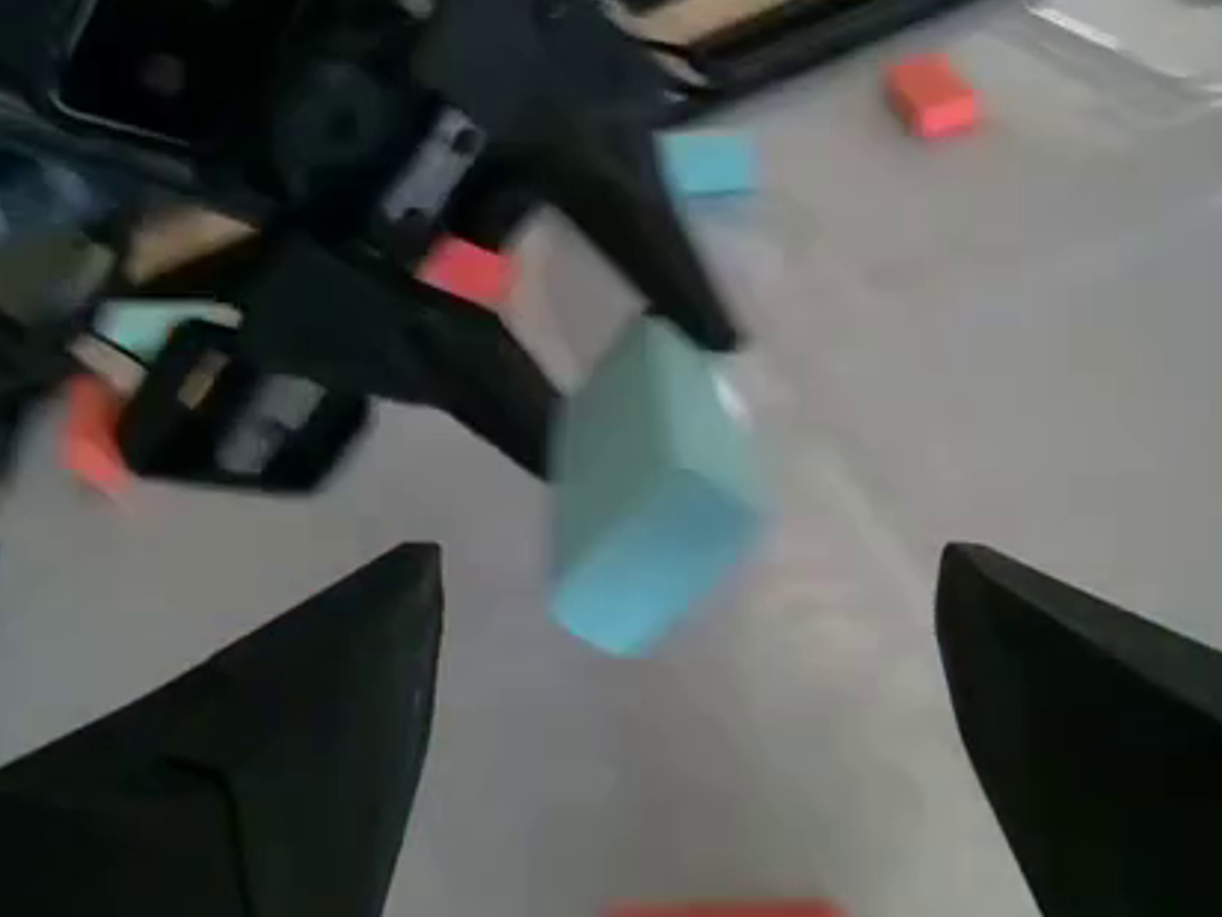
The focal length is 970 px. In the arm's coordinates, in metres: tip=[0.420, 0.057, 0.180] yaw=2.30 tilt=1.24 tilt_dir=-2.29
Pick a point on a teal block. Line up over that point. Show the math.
Teal block: at (656, 476)
Where the gripper would land: below the picture
Gap right in the picture ≈ -0.003 m
Gap up in the picture ≈ 0.023 m
Picture right, in the arm's axes = (cos(yaw), sin(yaw)) = (cos(2.30), sin(2.30)) = (-0.666, 0.746)
Picture up, in the arm's axes = (-sin(yaw), cos(yaw)) = (-0.746, -0.666)
Move = gap right * picture right + gap up * picture up = -0.003 * (-0.666, 0.746) + 0.023 * (-0.746, -0.666) = (-0.015, -0.018) m
Goal = tip + move = (0.420, 0.057) + (-0.015, -0.018) = (0.405, 0.039) m
Distance to move = sqrt((-0.015)^2 + (-0.018)^2) = 0.023 m
Already lined up (within 0.02 m)? 0.023 >= 0.02, so no
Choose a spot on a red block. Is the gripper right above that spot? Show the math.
Red block: at (932, 102)
Where the gripper would land: below the picture
Gap right in the picture ≈ 0.117 m
Gap up in the picture ≈ 0.405 m
Picture right, in the arm's axes = (cos(yaw), sin(yaw)) = (cos(2.30), sin(2.30)) = (-0.666, 0.746)
Picture up, in the arm's axes = (-sin(yaw), cos(yaw)) = (-0.746, -0.666)
Move = gap right * picture right + gap up * picture up = 0.117 * (-0.666, 0.746) + 0.405 * (-0.746, -0.666) = (-0.380, -0.182) m
Goal = tip + move = (0.420, 0.057) + (-0.380, -0.182) = (0.040, -0.125) m
Distance to move = sqrt((-0.380)^2 + (-0.182)^2) = 0.421 m
Lined up (within 0.02 m)? 0.421 >= 0.02, so no
